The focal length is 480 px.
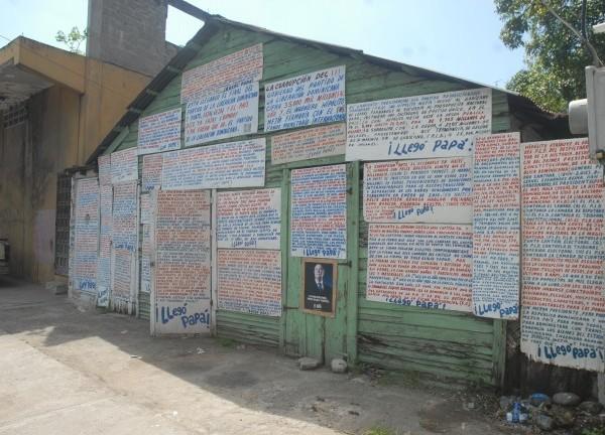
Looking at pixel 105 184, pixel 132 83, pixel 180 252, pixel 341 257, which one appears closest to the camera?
pixel 341 257

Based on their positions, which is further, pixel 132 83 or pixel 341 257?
pixel 132 83

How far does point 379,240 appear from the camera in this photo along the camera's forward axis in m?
5.28

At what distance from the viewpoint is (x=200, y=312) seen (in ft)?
23.3

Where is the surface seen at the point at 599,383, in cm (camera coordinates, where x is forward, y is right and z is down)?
(398, 245, 137)

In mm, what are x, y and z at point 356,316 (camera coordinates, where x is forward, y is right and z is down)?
(5438, 608, 1120)

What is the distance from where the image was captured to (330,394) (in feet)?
15.5

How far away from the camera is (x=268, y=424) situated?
403 cm

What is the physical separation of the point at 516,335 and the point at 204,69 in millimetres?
5826

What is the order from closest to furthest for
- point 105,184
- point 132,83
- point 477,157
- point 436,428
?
point 436,428 < point 477,157 < point 105,184 < point 132,83

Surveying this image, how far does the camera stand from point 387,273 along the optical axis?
17.1ft

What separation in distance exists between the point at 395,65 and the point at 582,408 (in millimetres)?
3662

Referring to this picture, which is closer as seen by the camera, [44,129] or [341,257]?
[341,257]

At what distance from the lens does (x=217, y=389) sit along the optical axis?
493 cm

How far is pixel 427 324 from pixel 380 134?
82.7 inches

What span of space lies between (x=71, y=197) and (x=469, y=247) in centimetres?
898

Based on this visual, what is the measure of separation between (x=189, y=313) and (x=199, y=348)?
76cm

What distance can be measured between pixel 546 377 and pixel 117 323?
6552 millimetres

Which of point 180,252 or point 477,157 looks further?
point 180,252

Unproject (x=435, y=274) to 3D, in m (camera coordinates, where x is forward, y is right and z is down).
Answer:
(4.87, 1.34, 0.57)

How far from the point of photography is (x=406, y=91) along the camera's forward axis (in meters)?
5.23

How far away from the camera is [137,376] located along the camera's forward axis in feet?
17.7

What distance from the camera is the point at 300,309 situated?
5961 millimetres
